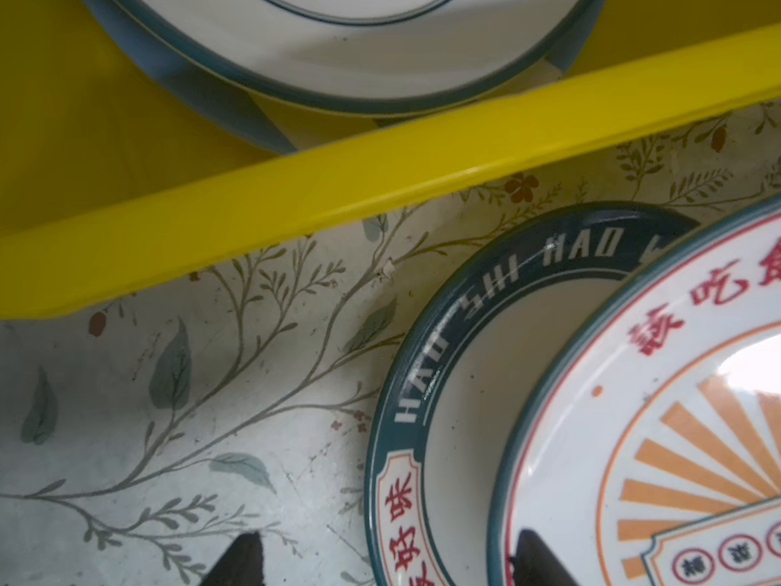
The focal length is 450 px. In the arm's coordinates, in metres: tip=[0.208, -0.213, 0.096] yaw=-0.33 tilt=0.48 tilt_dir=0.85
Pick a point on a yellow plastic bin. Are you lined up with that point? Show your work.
Yellow plastic bin: pixel (367, 181)
Where the gripper would land: (336, 432)
Offset right in the image ≈ -0.004 m
Offset up in the image ≈ 0.071 m
Image right, in the arm's axes = (cos(yaw), sin(yaw)) = (cos(-0.33), sin(-0.33)) = (0.946, -0.324)
Image up, in the arm's axes = (-sin(yaw), cos(yaw)) = (0.324, 0.946)
Move = offset right × image right + offset up × image up = -0.004 × (0.946, -0.324) + 0.071 × (0.324, 0.946) = (0.019, 0.068) m
Goal = tip + move = (0.208, -0.213) + (0.019, 0.068) = (0.227, -0.145) m
Distance to move = √(0.019² + 0.068²) = 0.071 m
Lined up (within 0.02 m)? 0.071 ≥ 0.02, so no
